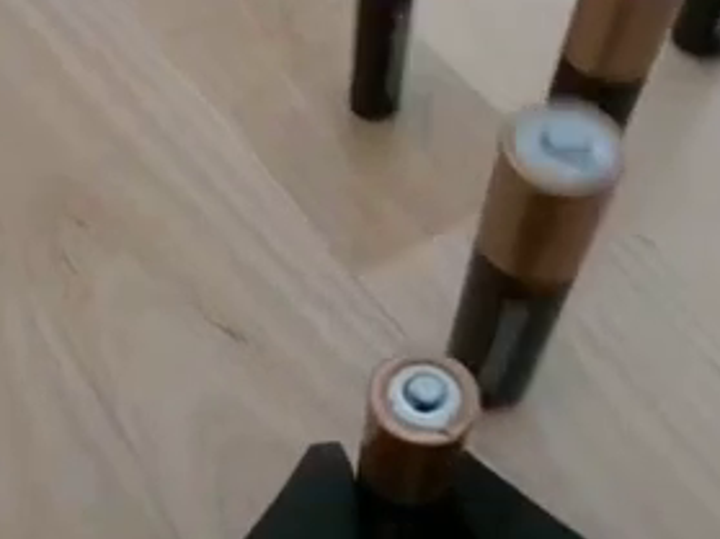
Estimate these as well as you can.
If a robot mixed up left and right and fetched what it thought was the right one of the small copper-and-black battery at (558, 163) and the smallest battery at (393, 19) in this image, which would it bring, the smallest battery at (393, 19) or the small copper-and-black battery at (558, 163)? The smallest battery.
Imagine arms parked at each side of the frame. Which arm, right or left, would need to stretch more to reach the small copper-and-black battery at (558, 163)? Left.
If a banner gradually covered the image from the bottom up, which of the small copper-and-black battery at (558, 163) or the smallest battery at (393, 19) would be hidden first? The small copper-and-black battery.
If a depth cutoff kept only the closer of the smallest battery at (393, 19) and the small copper-and-black battery at (558, 163), would the smallest battery at (393, 19) be cut out? Yes.
If they were exactly equal in size, which would fill less of the frame: the small copper-and-black battery at (558, 163) or the smallest battery at (393, 19)? The smallest battery.
